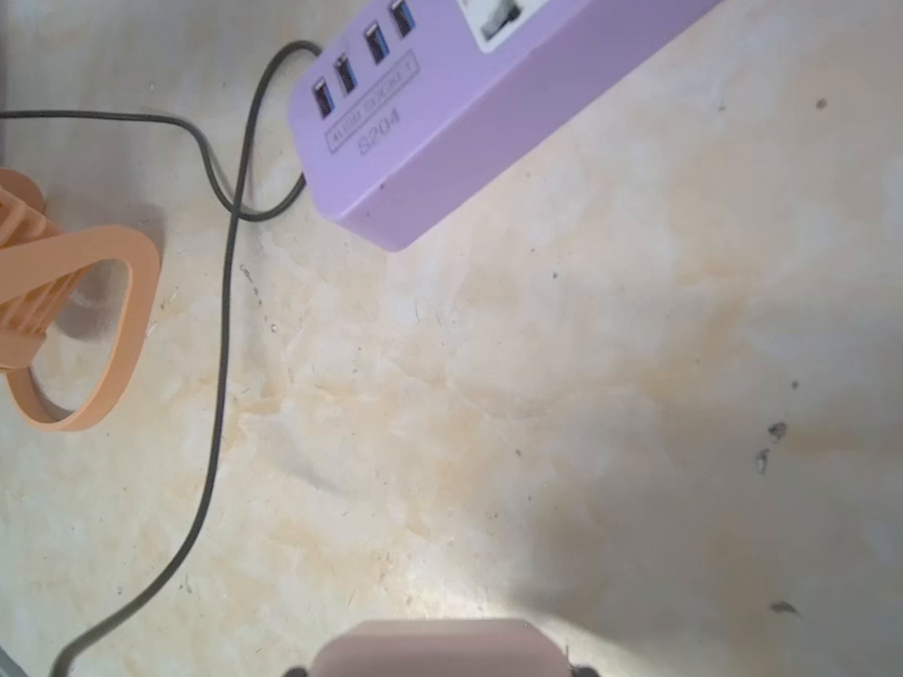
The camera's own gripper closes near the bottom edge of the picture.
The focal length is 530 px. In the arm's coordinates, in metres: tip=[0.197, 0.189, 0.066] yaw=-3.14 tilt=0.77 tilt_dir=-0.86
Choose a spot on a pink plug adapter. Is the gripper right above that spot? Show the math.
Pink plug adapter: pixel (426, 655)
Where the gripper would land: (443, 666)
Gap right in the picture: about 0.007 m (measured parallel to the ground, though from here the point appears left of the landing spot)
Gap up in the picture: about 0.009 m
Picture right, in the arm's axes = (cos(yaw), sin(yaw)) = (cos(-3.14), sin(-3.14)) = (-1.000, -0.002)
Picture up, in the arm's axes = (-sin(yaw), cos(yaw)) = (0.002, -1.000)
Move = gap right * picture right + gap up * picture up = 0.007 * (-1.000, -0.002) + 0.009 * (0.002, -1.000) = (-0.007, -0.009) m
Target = tip + move = (0.197, 0.189) + (-0.007, -0.009) = (0.190, 0.180) m
Distance to move = sqrt((-0.007)^2 + (-0.009)^2) = 0.011 m
Lined up (within 0.02 m)? 0.011 < 0.02, so yes
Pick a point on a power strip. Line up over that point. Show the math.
Power strip: pixel (508, 78)
Where the gripper would land: (443, 666)
Gap right in the picture: about 0.003 m
Gap up in the picture: about 0.113 m
Picture right, in the arm's axes = (cos(yaw), sin(yaw)) = (cos(-3.14), sin(-3.14)) = (-1.000, -0.002)
Picture up, in the arm's axes = (-sin(yaw), cos(yaw)) = (0.002, -1.000)
Move = gap right * picture right + gap up * picture up = 0.003 * (-1.000, -0.002) + 0.113 * (0.002, -1.000) = (-0.003, -0.113) m
Target = tip + move = (0.197, 0.189) + (-0.003, -0.113) = (0.194, 0.076) m
Distance to move = sqrt((-0.003)^2 + (-0.113)^2) = 0.113 m
Lined up before moving (within 0.02 m)? 0.113 >= 0.02, so no
